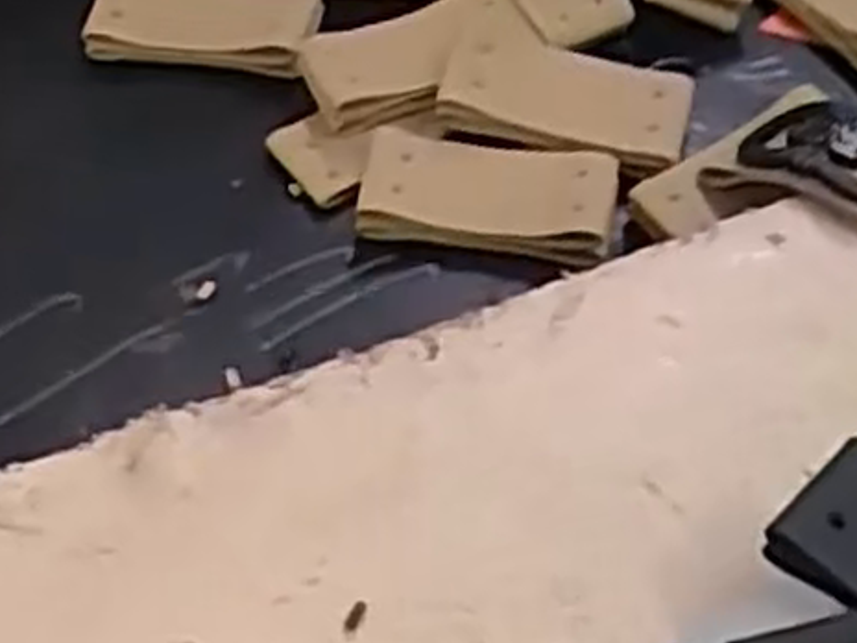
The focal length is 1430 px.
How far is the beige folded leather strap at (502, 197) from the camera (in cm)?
36.1
